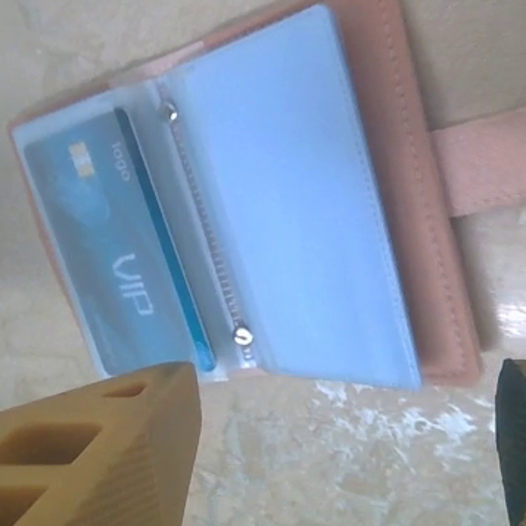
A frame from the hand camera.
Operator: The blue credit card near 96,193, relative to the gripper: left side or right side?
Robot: Left for the blue credit card near 96,193.
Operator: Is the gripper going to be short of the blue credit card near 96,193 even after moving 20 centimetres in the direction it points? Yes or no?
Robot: No.
